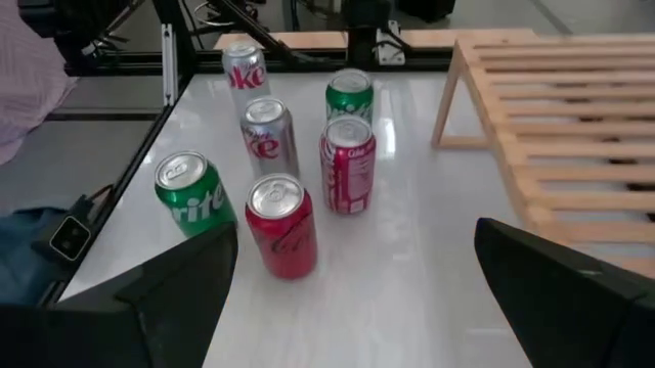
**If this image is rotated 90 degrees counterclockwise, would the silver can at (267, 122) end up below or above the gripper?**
below

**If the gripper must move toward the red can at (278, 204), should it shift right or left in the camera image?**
left

